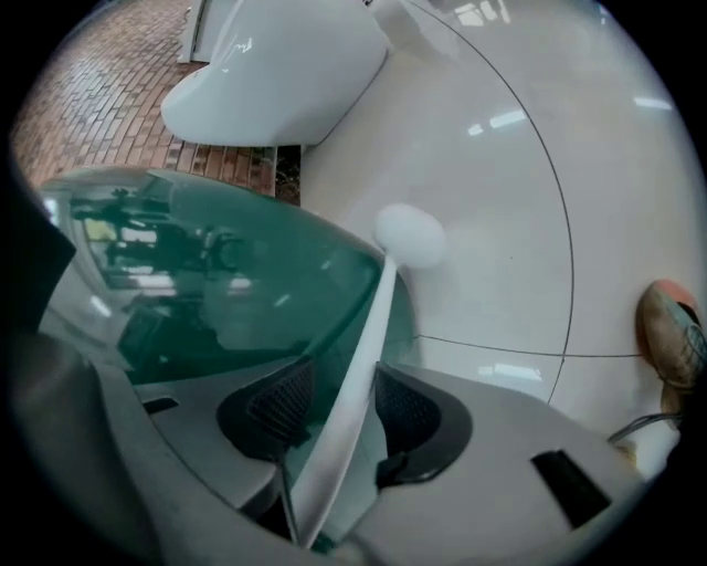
Point (463, 367) has a depth from the camera of 25.8 centimeters.
Comparing point (337, 191) with point (419, 145), the object at greater depth is point (337, 191).
The depth of point (482, 371) is 22.9 centimeters.
